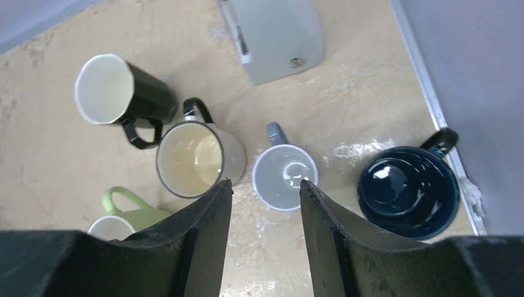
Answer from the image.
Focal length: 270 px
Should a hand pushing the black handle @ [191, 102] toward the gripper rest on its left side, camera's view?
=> yes
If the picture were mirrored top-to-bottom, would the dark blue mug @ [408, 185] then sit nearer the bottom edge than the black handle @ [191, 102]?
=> no
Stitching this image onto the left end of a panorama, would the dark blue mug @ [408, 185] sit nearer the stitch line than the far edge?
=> yes
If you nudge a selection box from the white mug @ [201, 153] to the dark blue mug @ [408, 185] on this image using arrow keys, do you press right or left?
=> right
